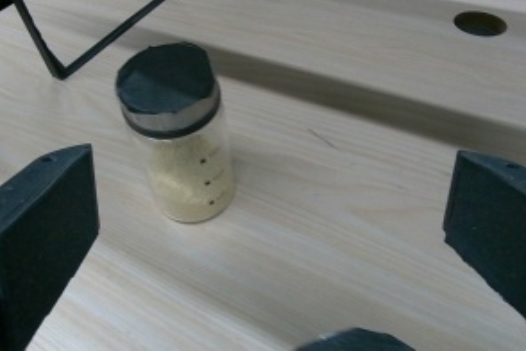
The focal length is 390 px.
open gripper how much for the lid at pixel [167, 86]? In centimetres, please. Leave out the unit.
4.8
